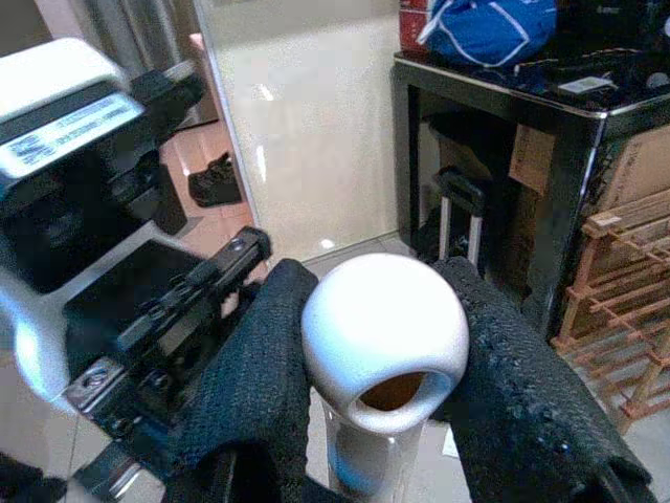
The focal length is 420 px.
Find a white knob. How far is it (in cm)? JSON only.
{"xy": [385, 337], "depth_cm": 6.6}
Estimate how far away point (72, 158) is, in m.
0.105
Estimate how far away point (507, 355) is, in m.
0.068
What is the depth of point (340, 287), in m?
0.074
